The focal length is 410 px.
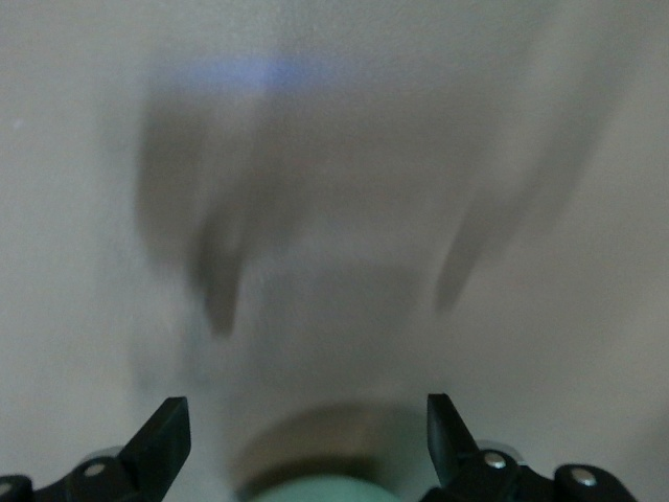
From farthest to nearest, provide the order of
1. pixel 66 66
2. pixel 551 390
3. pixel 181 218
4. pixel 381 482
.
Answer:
pixel 381 482 → pixel 551 390 → pixel 181 218 → pixel 66 66

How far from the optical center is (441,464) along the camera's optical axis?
5.11 inches

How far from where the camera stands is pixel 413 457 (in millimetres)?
225

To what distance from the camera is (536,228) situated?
0.164m

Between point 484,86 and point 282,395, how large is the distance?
0.156 meters

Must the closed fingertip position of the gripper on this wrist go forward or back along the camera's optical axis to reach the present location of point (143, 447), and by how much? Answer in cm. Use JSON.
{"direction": "back", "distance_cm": 4.9}

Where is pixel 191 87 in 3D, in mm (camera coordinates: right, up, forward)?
(-45, 51, 125)

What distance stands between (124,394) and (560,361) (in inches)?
8.25

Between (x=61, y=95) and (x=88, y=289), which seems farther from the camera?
(x=88, y=289)

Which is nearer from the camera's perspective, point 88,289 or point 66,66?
point 66,66

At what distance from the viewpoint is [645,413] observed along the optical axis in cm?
22.8

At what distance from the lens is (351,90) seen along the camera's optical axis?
0.430 ft

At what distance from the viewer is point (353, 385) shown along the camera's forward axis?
19.4cm

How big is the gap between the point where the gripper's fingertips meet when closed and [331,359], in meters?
0.025

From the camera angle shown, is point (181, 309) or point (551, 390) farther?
point (551, 390)

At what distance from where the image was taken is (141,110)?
12.7 cm

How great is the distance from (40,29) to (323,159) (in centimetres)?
8.9

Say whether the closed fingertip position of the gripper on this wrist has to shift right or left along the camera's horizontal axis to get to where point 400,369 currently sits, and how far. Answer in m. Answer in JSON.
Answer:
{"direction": "right", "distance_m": 0.041}

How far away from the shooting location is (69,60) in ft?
0.387

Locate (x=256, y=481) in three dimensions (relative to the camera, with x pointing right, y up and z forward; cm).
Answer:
(-4.4, -12.6, 22.0)

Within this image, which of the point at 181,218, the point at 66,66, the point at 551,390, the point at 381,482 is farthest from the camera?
the point at 381,482

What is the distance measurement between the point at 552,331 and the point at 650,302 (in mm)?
48

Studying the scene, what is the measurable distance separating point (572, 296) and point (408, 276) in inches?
3.13

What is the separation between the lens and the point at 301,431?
0.206 m

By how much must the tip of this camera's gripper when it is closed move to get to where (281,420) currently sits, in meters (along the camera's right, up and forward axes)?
(-0.017, -0.024, 0.037)

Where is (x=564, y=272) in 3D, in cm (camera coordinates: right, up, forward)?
(10.0, -0.9, 17.6)

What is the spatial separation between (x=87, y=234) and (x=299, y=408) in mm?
122
